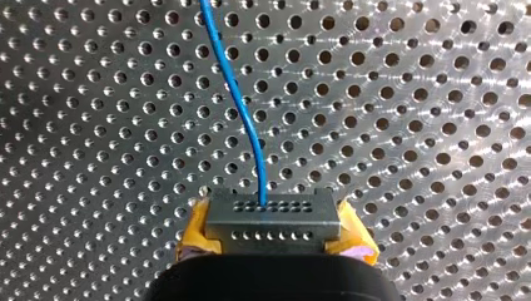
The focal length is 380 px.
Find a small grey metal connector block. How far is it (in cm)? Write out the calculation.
Position in the image: (288, 227)
Edge pixels: (207, 220), (338, 220)
Size in pixels = 338 − 207 = 131 px
Physical size ≈ 4.1 cm
Distance = focal length × physical size ÷ size in pixels = 380 × 4.1 ÷ 131 = 11.9 cm
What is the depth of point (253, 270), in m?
0.080
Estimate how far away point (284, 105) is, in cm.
25.1
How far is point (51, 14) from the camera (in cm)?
25.9
